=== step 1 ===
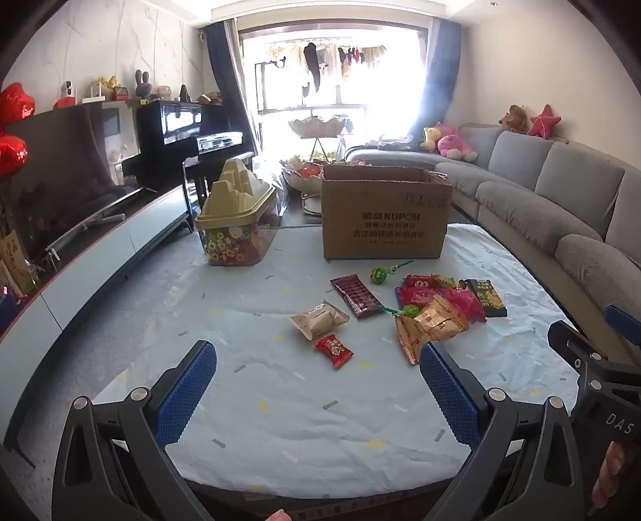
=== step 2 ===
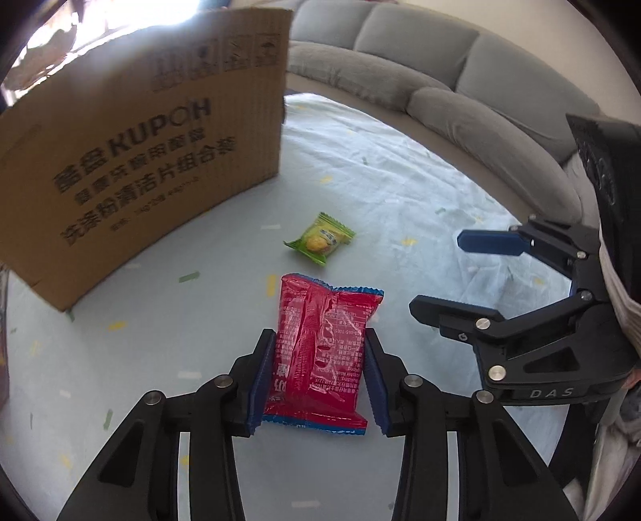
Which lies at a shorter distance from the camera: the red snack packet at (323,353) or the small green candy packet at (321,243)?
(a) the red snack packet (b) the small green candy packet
a
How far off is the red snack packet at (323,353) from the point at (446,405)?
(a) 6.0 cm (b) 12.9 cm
a
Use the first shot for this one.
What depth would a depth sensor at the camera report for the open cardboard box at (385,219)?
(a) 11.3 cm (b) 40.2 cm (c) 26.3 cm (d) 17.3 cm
b
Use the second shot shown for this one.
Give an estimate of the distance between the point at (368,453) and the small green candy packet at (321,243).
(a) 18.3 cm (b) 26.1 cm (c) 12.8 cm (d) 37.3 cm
c
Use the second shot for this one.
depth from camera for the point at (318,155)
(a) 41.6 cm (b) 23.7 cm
b
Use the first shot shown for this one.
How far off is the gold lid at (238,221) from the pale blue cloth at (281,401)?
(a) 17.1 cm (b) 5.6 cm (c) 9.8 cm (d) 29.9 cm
d
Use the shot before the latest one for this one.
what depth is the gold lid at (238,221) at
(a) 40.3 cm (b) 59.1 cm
a
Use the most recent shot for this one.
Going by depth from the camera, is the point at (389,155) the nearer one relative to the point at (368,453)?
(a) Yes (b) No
b
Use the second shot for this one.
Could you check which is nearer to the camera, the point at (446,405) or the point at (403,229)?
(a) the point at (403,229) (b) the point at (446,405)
b
